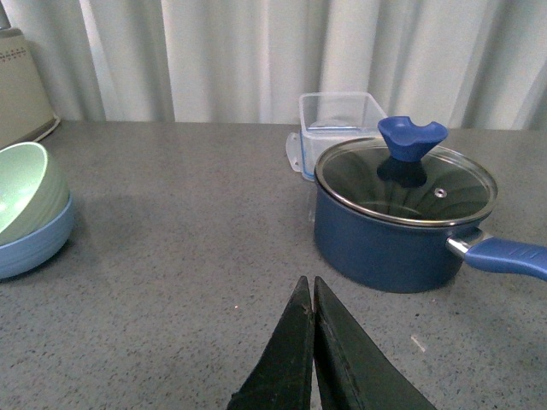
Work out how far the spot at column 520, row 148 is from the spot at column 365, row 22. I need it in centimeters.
35.5 centimeters
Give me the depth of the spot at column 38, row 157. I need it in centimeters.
34.5 centimeters
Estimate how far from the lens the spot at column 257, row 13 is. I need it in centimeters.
59.8 centimeters
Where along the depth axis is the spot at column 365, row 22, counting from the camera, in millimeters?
579 millimeters
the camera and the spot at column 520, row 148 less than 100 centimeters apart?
Yes
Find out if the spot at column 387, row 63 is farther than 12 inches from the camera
Yes
